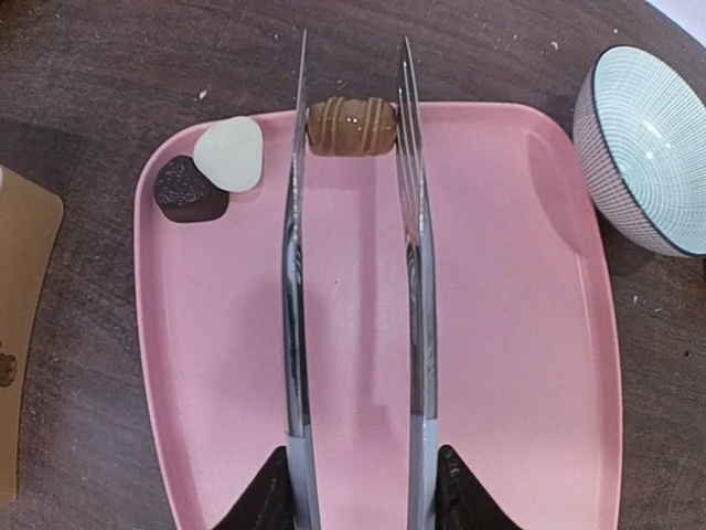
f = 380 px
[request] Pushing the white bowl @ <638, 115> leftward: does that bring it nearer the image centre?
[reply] yes
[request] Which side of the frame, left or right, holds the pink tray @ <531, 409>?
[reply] right
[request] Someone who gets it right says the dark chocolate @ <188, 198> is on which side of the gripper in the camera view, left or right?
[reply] left
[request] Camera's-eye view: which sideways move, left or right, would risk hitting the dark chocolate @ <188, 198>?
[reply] left
